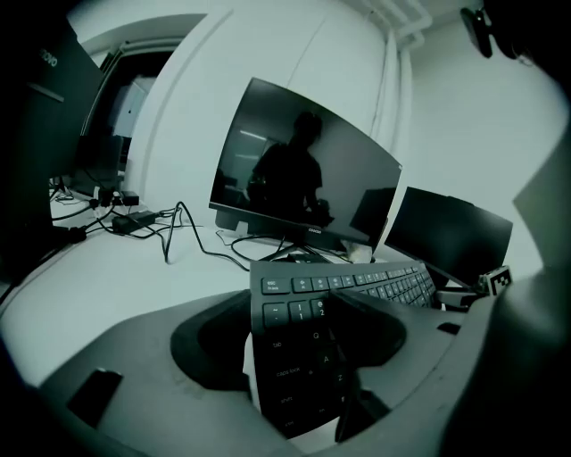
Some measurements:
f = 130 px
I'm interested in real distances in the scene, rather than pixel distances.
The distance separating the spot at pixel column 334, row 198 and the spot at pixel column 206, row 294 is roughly 396 millimeters.
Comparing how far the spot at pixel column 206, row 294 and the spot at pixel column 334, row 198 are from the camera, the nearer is the spot at pixel column 206, row 294.
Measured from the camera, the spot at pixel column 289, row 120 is 292 millimeters away.
